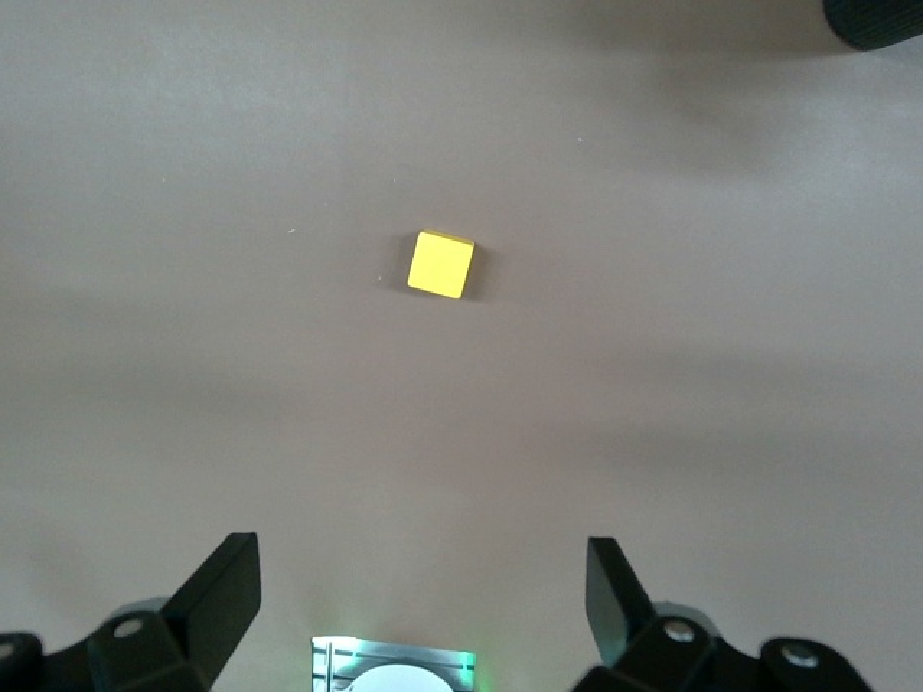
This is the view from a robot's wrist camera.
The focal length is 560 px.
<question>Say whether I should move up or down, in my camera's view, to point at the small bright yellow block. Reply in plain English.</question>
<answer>Per the wrist feed, pointing the jaws at the small bright yellow block needs a move up.</answer>
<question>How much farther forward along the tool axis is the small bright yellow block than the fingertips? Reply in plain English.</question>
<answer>In the pointing direction, the distance still to close between the jaws and the small bright yellow block is 345 mm.</answer>
